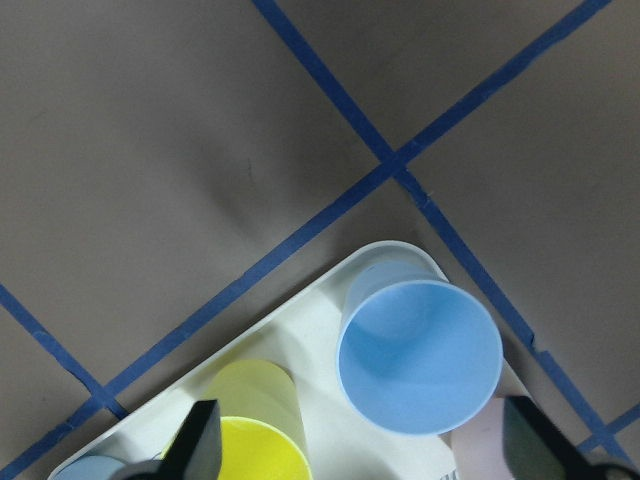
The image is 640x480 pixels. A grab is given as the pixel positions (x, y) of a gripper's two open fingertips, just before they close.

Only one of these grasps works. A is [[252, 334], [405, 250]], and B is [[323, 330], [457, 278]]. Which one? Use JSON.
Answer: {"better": "B", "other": "slips"}

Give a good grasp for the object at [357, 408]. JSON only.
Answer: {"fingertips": [[328, 342], [458, 277]]}

